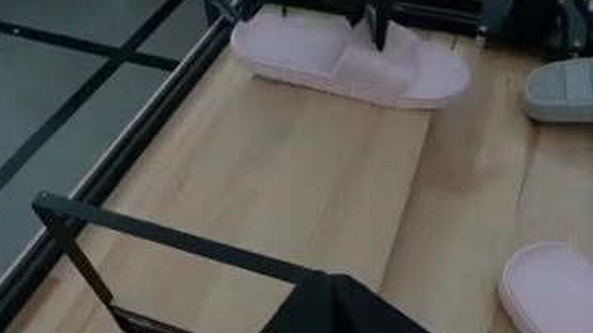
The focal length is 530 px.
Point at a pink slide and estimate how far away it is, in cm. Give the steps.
Position in the image: (304, 50)
Endpoints: (235, 28), (465, 83)
Size in the image = √((465 - 235)² + (83 - 28)²) = 236 px
True size ≈ 25.4 cm
Distance = focal length × true size / size in the image = 530 × 25.4 / 236 = 57.0 cm
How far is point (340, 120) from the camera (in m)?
0.542
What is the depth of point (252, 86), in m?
0.589
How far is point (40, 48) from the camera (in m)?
2.289
